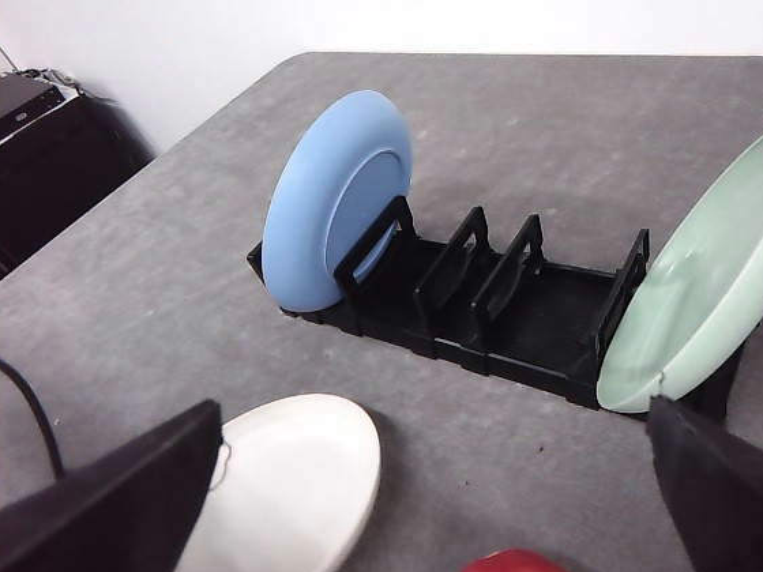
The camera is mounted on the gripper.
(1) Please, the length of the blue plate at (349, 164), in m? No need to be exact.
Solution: 0.18
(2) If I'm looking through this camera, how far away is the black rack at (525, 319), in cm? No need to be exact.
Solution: 50
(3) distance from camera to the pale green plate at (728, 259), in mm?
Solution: 397
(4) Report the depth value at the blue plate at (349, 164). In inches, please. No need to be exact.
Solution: 18
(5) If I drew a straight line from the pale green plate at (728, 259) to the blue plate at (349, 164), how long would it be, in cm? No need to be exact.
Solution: 27
